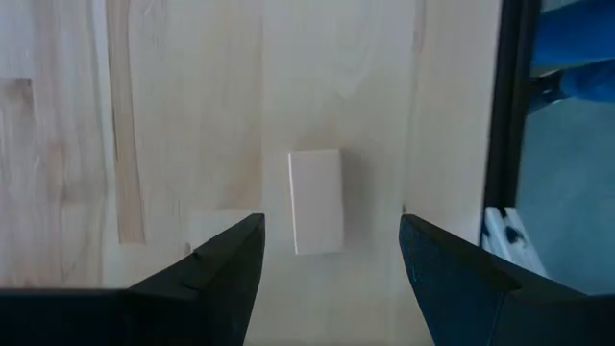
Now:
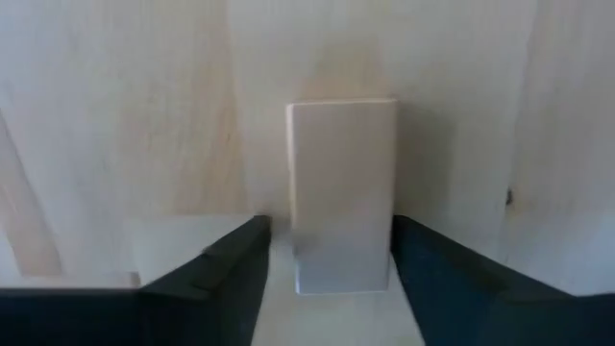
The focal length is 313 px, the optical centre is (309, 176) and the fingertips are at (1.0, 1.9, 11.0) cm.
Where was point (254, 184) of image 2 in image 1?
[268, 194]
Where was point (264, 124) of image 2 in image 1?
[276, 162]
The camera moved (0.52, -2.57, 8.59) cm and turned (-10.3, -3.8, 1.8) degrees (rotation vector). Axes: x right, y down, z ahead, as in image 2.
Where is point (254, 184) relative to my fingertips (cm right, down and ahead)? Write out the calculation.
In image 1: (268, 194)
Lens distortion: small
With the camera's turn undone = (268, 194) rotated by (10.3, 3.8, -1.8) degrees = (289, 139)
Parallax in y = 139 - 184 = -45 px
Pixels from centre = 139 - 176 = -37 px
Depth = (focal length × move down - pixels from centre × move ahead) / parallax = (313 × (-2.57) - (-37) × 8.59) / (-45) = (-804.41 - (-317.83)) / (-45) = -486.58 / (-45) = 10.8 cm
Right of the camera = (x - centre x) × depth / focal length = (254 - 309) × 10.8 / 313 = -1.9 cm
Down from the camera = (y - centre y) × depth / focal length = (184 - 176) × 10.8 / 313 = 0.3 cm
Offset = (right, down, depth) - fingertips = (-1.9, 0.3, 10.8) - (1.0, 1.9, 11.0) = (-2.9, -1.6, -0.2) cm
Between the fingers? maybe
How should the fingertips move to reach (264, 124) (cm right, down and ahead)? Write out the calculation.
In image 1: (276, 162)
Lens distortion: small
With the camera's turn undone = (276, 162) rotated by (10.3, 3.8, -1.8) degrees = (295, 105)
Parallax in x = 295 - 264 = 31 px
Pixels from centre = 295 - 309 = -14 px
Depth = (focal length × move right - pixels from centre × move ahead) / parallax = (313 × 0.52 - (-14) × 8.59) / 31 = (162.76 - (-120.26)) / 31 = 283.02 / 31 = 9.1 cm
Right of the camera = (x - centre x) × depth / focal length = (264 - 309) × 9.1 / 313 = -1.3 cm
Down from the camera = (y - centre y) × depth / focal length = (124 - 176) × 9.1 / 313 = -1.5 cm
Offset = (right, down, depth) - fingertips = (-1.3, -1.5, 9.1) - (1.0, 1.9, 11.0) = (-2.3, -3.4, -1.9) cm
Between the fingers? no
